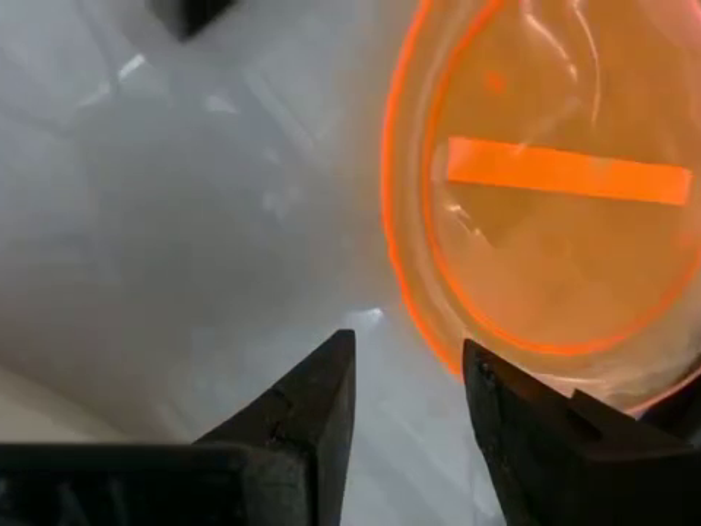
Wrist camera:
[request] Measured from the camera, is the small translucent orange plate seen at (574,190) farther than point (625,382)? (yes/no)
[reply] No
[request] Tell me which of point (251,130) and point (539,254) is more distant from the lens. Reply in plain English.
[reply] It would be point (539,254).
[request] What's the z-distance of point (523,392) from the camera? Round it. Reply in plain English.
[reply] Roughly 0.07 metres from the viewpoint.
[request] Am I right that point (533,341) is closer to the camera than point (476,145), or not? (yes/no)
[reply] No
